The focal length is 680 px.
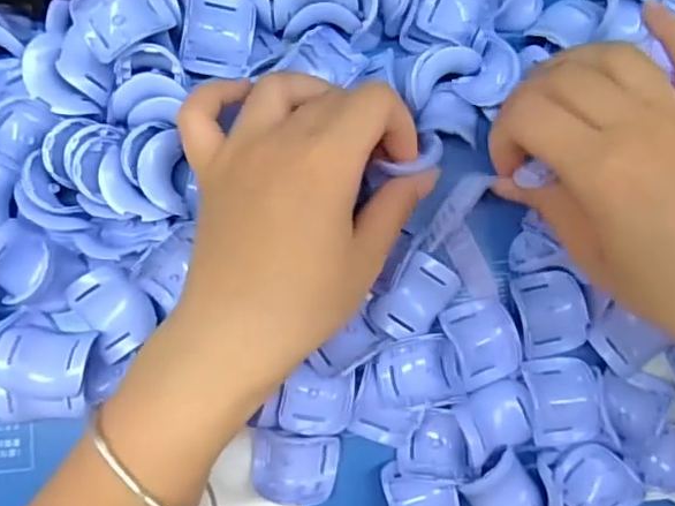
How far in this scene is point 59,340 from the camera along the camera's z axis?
0.296 metres

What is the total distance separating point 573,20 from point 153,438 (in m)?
0.263

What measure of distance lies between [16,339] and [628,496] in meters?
0.276

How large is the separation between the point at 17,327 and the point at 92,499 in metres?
0.092

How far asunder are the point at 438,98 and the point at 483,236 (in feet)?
0.228

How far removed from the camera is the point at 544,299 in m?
0.315

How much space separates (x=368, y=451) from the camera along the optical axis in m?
0.318

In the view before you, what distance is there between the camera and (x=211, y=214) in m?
0.267

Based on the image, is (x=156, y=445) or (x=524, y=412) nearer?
(x=156, y=445)

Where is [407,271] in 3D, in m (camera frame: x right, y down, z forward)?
(0.031, 0.008, 0.305)

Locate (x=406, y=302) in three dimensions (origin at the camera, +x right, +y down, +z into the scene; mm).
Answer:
(32, 22, 314)

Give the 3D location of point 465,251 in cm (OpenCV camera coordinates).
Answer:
(6.1, -0.1, 32.1)

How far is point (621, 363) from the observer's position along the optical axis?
0.306m

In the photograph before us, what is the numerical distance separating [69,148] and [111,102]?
0.029 m

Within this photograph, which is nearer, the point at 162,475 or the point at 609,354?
the point at 162,475

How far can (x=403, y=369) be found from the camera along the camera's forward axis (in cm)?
31.2

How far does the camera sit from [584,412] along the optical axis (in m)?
0.302

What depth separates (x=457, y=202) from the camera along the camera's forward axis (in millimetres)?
303

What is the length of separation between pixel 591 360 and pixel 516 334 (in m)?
0.039

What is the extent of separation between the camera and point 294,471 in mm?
312

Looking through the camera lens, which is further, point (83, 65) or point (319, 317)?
point (83, 65)
